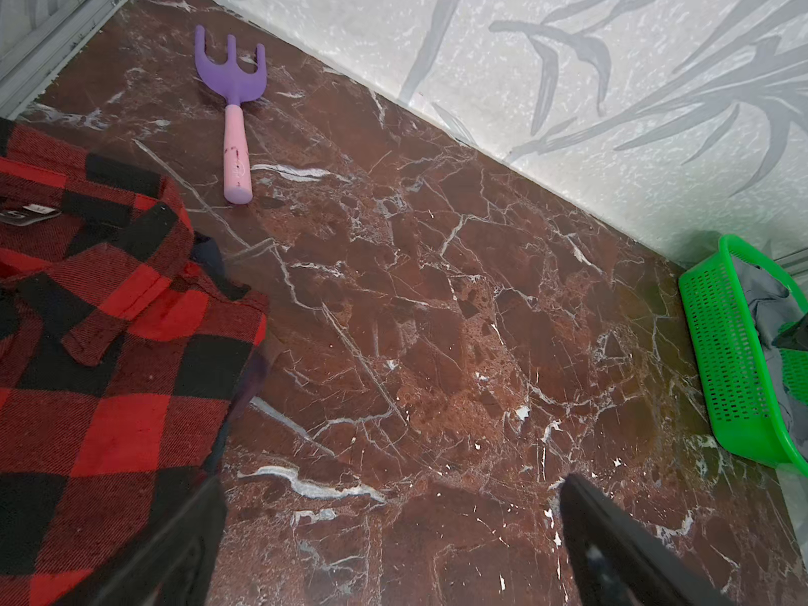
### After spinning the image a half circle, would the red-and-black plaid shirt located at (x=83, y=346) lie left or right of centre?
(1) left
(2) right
(2)

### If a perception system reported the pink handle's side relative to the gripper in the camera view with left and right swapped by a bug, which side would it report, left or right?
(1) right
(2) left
(1)

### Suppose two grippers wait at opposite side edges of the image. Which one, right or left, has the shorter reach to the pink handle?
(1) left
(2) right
(1)

